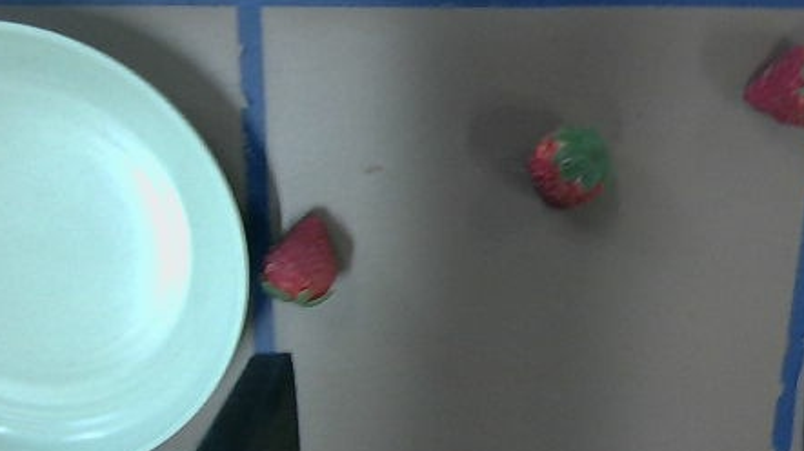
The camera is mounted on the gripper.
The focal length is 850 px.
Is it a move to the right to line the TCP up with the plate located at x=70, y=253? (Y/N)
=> N
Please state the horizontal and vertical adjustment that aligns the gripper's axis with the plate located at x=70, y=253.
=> left 0.194 meters / down 0.039 meters
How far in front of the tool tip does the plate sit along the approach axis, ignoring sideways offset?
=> approx. 0.195 meters
